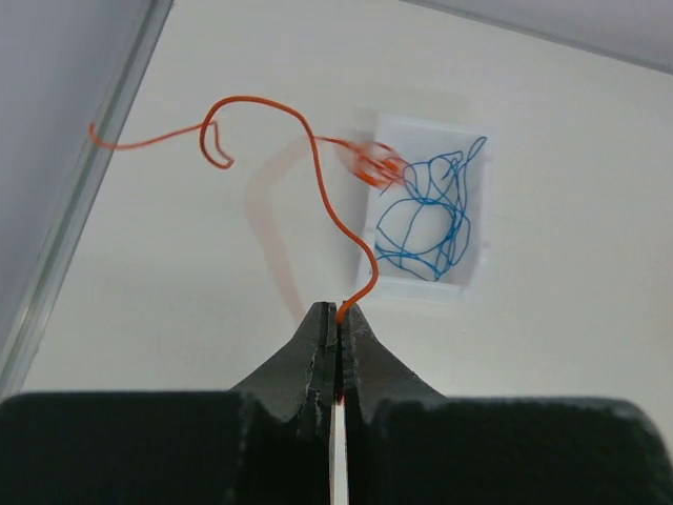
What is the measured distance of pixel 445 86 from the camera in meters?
0.56

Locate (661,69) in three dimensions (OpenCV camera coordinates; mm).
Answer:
(430, -241, 587)

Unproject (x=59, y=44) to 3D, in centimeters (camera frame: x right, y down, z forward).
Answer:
(-27.7, -20.8, 45.9)

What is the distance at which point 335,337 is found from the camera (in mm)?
109

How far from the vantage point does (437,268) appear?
0.50 m

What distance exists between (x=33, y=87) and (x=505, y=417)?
534mm

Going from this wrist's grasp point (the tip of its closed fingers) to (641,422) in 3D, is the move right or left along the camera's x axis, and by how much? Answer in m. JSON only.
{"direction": "right", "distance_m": 0.020}

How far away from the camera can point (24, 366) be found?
1.520 ft

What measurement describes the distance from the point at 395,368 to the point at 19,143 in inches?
19.29

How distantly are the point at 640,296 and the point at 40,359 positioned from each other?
65.4 cm

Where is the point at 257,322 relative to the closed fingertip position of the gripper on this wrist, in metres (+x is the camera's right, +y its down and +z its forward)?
(-0.085, 0.054, 0.334)

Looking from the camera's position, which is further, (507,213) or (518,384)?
(507,213)

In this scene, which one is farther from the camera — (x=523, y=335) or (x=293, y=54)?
(x=293, y=54)

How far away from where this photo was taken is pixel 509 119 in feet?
1.83

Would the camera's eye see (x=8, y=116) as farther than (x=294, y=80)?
No

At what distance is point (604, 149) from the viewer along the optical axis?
55.3 cm

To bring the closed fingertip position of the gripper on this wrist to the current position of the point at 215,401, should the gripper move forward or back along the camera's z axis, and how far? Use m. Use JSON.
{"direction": "back", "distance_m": 0.116}

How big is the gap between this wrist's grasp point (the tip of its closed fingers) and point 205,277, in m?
0.37

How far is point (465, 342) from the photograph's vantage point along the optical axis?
488 mm

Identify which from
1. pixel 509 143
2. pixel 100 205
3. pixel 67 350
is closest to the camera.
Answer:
pixel 67 350

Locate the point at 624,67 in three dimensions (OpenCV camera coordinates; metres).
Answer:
(0.376, -0.241, 0.584)

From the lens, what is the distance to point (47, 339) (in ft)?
1.54

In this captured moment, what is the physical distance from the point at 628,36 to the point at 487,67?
0.19 m

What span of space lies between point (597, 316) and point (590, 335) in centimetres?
2.4

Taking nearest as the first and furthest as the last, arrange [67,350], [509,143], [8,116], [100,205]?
[8,116] → [67,350] → [100,205] → [509,143]

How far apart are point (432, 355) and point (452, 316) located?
4.8 centimetres

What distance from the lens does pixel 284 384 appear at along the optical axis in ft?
0.26
